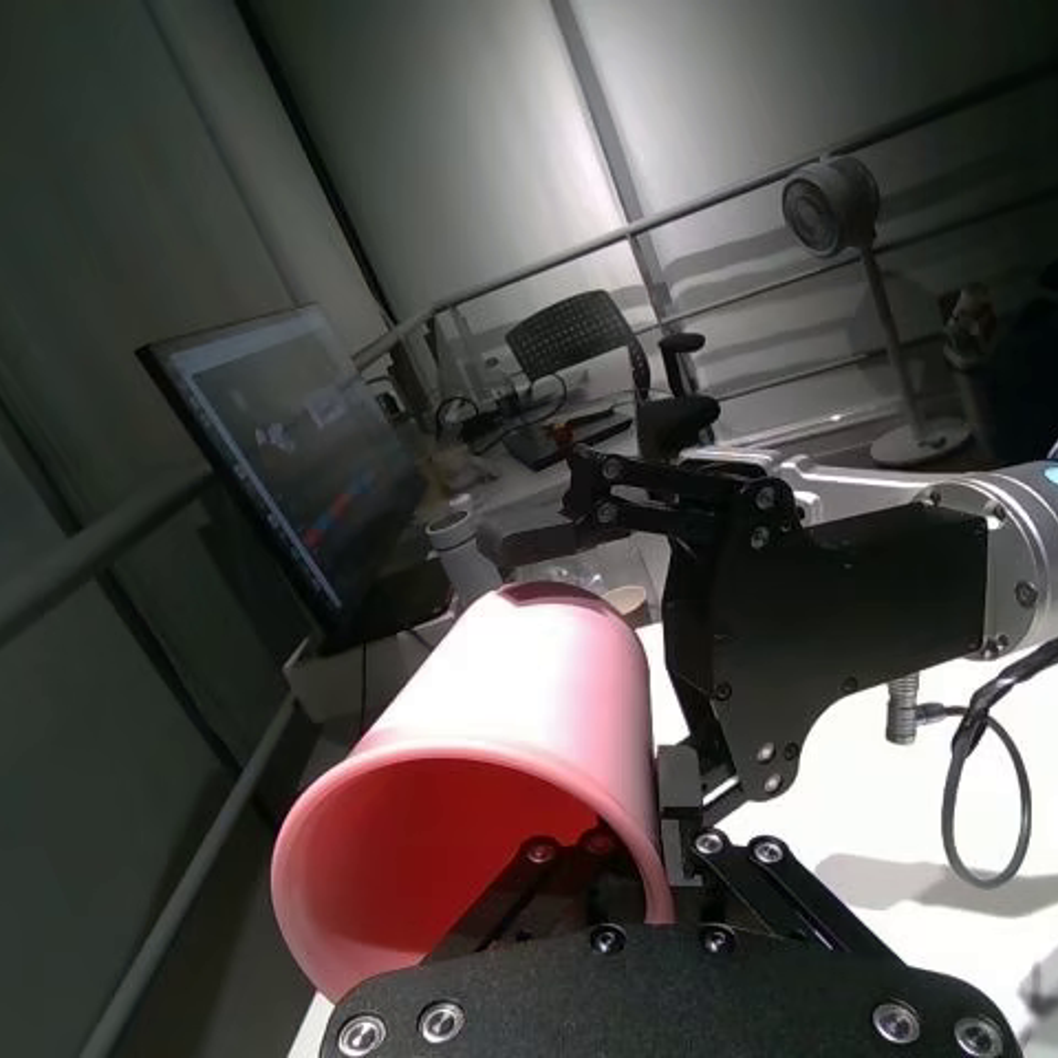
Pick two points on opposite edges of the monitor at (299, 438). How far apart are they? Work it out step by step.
True span: about 36.1 cm
Endpoints: (225, 327), (383, 564)
Apparent span = sqrt((383 - 225)^2 + (564 - 327)^2) = 285 px
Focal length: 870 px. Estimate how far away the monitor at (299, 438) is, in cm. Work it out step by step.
Distance from the camera = focal length * true span / apparent span = 870 * 36.1 / 285 = 110.2 cm
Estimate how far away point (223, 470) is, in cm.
90.5
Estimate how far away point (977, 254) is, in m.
2.96
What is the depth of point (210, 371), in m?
0.97
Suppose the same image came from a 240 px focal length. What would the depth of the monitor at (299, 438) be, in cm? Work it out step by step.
Distance from the camera = focal length * true span / apparent span = 240 * 36.1 / 285 = 30.4 cm
